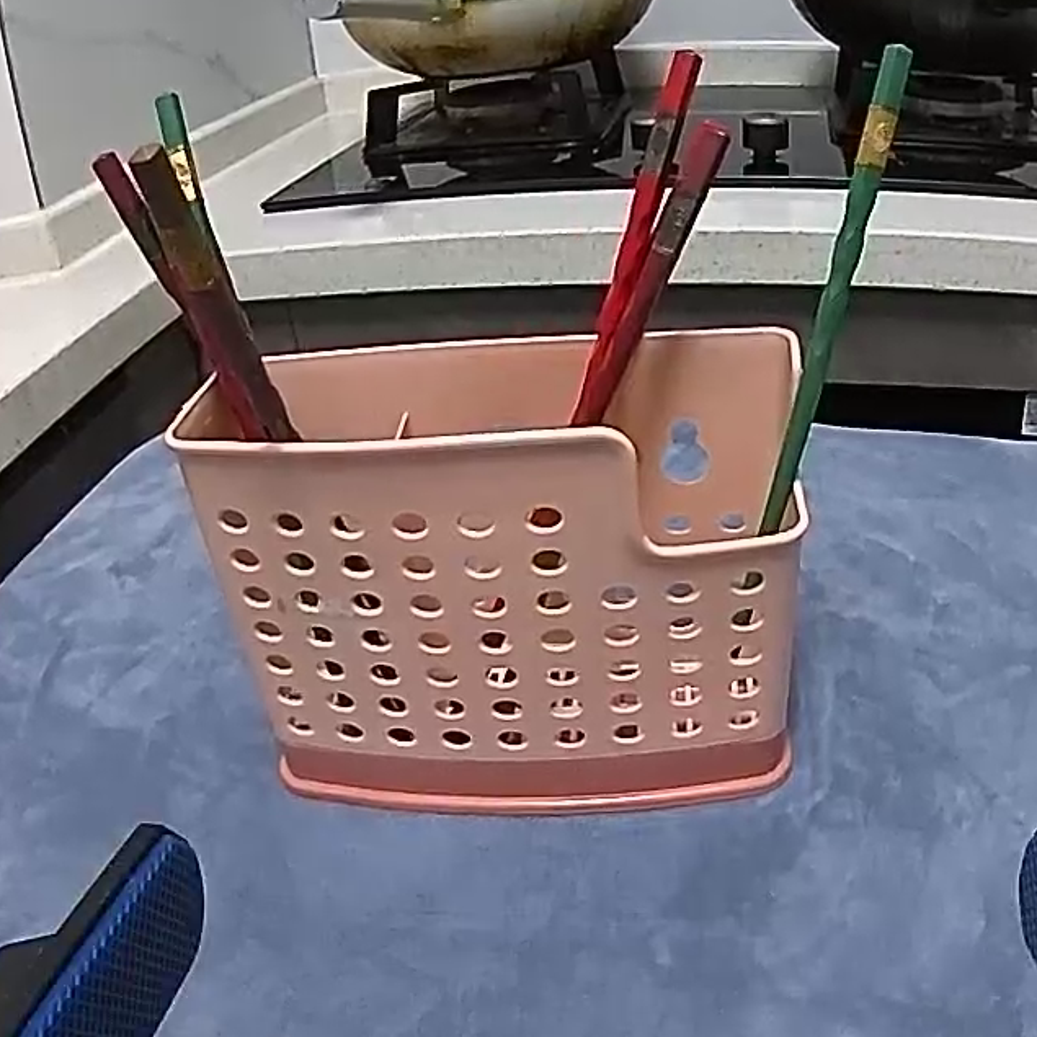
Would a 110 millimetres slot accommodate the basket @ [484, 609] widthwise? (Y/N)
N.

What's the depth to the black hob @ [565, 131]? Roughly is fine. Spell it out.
Eight hundred eighty-two millimetres.

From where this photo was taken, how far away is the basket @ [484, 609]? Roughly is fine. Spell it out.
Two hundred ninety-six millimetres.

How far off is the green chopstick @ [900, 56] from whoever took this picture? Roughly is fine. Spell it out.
Two hundred sixty-three millimetres.

